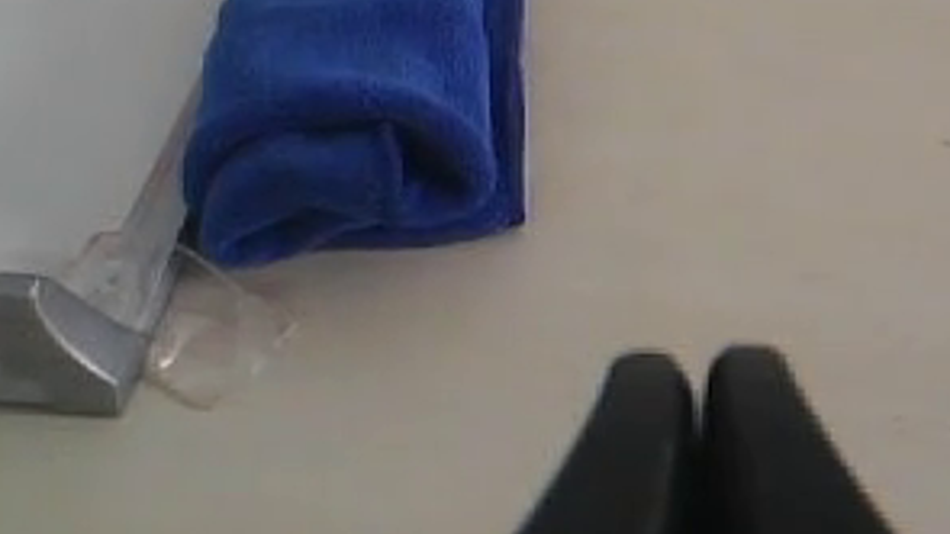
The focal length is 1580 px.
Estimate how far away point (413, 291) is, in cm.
37.4
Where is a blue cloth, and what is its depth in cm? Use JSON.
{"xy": [365, 82], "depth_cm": 37.1}
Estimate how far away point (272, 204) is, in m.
0.362
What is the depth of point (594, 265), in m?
0.384
